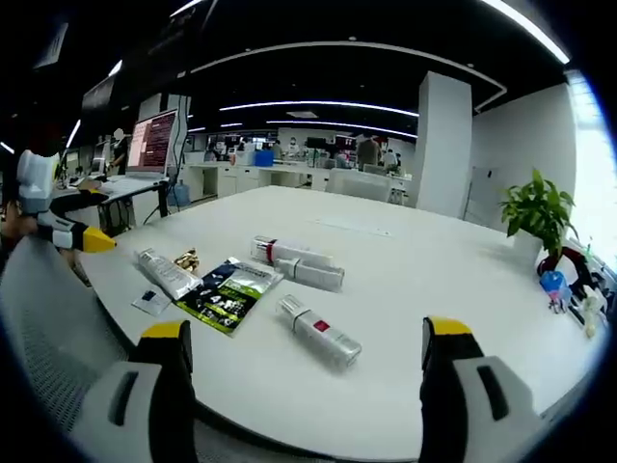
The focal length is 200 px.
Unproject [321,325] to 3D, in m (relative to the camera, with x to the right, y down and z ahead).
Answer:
(0.017, 0.105, 0.210)

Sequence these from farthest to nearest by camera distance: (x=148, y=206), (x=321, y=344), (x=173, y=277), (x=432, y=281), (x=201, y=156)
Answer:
(x=201, y=156), (x=148, y=206), (x=432, y=281), (x=173, y=277), (x=321, y=344)

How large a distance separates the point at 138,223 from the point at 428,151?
3.412m

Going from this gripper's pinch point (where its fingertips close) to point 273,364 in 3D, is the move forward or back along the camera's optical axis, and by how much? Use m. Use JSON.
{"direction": "forward", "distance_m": 0.056}

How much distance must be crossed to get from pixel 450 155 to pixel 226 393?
290.9cm

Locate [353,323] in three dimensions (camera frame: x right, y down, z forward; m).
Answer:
(0.064, 0.125, 0.252)

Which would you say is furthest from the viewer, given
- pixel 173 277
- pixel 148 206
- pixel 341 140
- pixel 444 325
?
pixel 341 140

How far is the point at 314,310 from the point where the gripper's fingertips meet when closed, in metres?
0.159

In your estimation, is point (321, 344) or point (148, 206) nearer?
point (321, 344)

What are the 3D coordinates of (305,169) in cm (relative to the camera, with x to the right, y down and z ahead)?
(-1.3, -84.7, 268.9)

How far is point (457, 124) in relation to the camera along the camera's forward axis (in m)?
1.806

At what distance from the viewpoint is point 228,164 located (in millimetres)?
2838

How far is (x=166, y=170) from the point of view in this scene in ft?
1.661

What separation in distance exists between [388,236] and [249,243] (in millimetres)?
401

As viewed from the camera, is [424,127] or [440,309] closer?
[440,309]

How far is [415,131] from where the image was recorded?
4.299 metres

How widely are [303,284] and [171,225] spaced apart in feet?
1.503

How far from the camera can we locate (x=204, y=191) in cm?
372.8

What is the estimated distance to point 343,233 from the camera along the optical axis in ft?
1.877

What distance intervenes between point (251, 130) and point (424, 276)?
5.896 metres

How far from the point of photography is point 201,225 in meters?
0.539

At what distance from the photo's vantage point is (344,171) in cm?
135.2

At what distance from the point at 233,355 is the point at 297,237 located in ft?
1.170

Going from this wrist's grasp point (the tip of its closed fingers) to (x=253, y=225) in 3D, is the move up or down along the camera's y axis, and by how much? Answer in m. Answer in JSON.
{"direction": "up", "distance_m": 0.073}

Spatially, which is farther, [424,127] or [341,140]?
[341,140]

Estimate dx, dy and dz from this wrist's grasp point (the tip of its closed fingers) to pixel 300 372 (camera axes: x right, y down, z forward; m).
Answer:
(-0.017, 0.093, 0.049)

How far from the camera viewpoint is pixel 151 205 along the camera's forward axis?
5.444 ft
